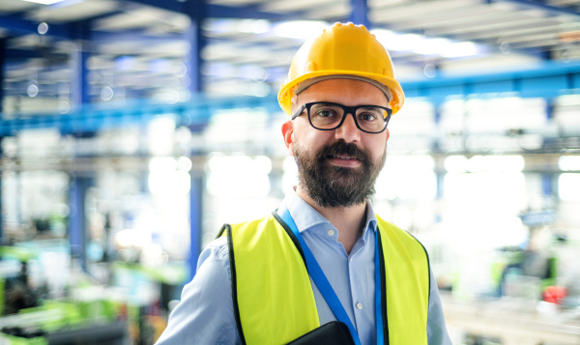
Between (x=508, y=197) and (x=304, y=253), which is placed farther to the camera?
(x=508, y=197)

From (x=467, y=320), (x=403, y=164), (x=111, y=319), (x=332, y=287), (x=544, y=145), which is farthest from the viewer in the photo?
(x=403, y=164)

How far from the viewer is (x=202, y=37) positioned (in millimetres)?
9109

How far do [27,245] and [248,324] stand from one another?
1276cm

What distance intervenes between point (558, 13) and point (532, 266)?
3972 millimetres

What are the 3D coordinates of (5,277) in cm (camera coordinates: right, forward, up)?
(-498, 870, -184)

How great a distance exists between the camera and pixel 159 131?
1557cm

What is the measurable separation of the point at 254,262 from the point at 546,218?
22.9 feet

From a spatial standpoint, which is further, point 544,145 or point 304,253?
point 544,145

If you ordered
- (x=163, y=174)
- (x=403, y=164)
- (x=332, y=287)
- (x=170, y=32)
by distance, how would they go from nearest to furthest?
(x=332, y=287) → (x=170, y=32) → (x=403, y=164) → (x=163, y=174)

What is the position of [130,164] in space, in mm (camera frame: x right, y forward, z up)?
(-2520, 7883, 123)

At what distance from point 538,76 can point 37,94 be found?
20.2 m

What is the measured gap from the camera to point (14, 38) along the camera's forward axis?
13.0 m

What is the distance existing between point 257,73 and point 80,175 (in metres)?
7.03

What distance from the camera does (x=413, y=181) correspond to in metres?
17.2

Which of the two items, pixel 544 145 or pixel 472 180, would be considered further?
pixel 472 180

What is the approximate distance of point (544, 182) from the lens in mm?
15172

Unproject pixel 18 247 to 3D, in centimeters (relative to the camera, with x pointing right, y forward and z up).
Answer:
(-611, 1120, -170)

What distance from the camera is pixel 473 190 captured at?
15.2 m

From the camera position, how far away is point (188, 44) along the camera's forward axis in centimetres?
913

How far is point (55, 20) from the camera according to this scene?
11.2 metres

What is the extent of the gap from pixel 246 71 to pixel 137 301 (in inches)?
352

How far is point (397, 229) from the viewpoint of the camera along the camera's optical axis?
183 centimetres
